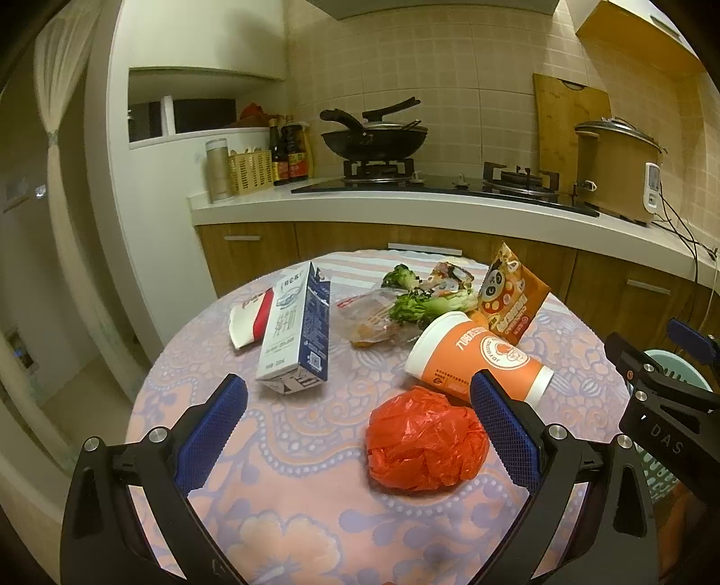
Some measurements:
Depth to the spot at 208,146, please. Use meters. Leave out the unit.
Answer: 0.647
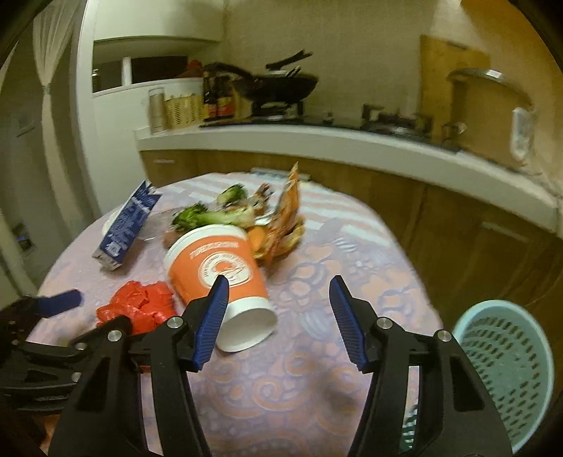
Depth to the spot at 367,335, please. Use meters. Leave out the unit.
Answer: 0.068
